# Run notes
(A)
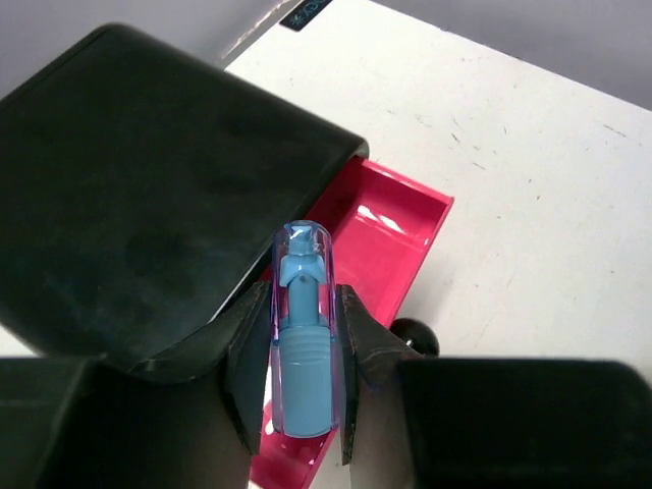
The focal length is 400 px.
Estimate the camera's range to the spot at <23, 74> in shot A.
approx. 0.329m
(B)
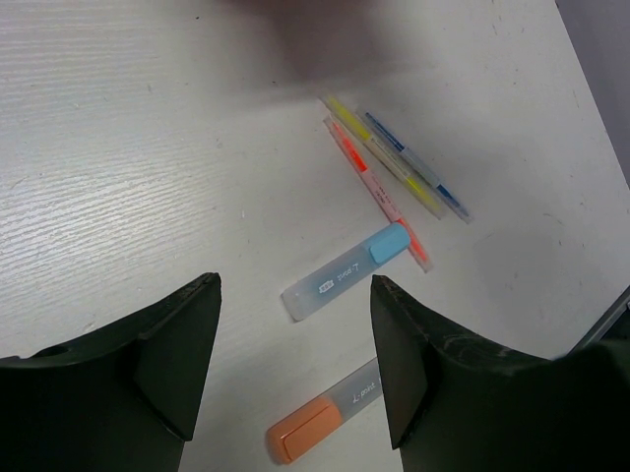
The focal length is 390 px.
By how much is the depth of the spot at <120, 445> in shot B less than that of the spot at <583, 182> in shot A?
0.350m
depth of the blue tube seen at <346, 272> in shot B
approx. 0.274m
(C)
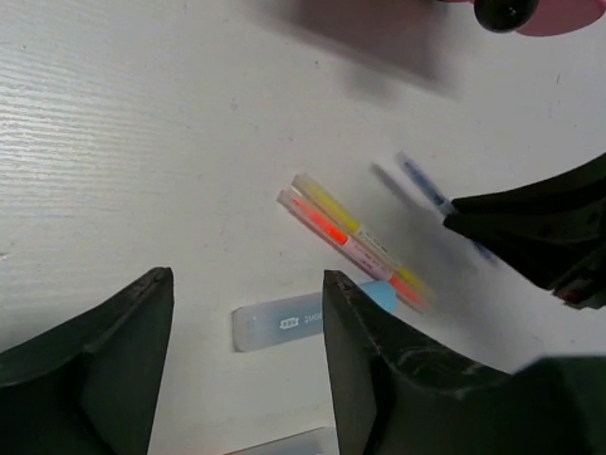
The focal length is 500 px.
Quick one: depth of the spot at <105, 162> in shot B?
approx. 0.222m
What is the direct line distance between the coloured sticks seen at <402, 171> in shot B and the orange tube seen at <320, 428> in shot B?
approx. 0.211m
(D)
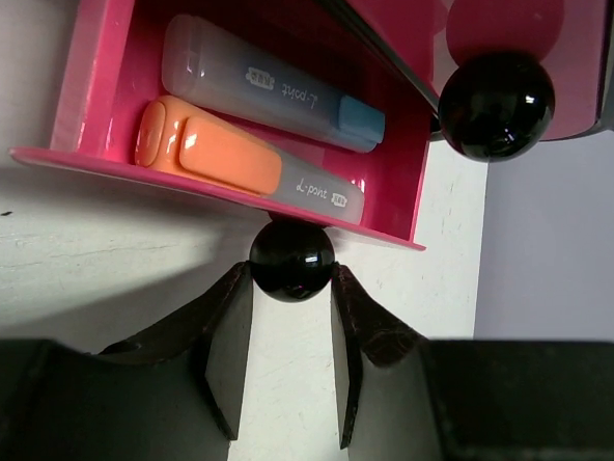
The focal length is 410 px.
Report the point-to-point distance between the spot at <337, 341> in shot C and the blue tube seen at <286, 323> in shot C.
approx. 0.151m
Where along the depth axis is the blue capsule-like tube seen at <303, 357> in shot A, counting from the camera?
approx. 0.131m
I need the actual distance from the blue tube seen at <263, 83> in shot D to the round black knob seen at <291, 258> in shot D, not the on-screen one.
approx. 0.057m
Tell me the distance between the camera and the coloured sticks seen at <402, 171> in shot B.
approx. 0.330m
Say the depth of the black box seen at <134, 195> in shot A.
approx. 0.202m
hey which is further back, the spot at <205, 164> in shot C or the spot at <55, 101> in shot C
the spot at <205, 164> in shot C
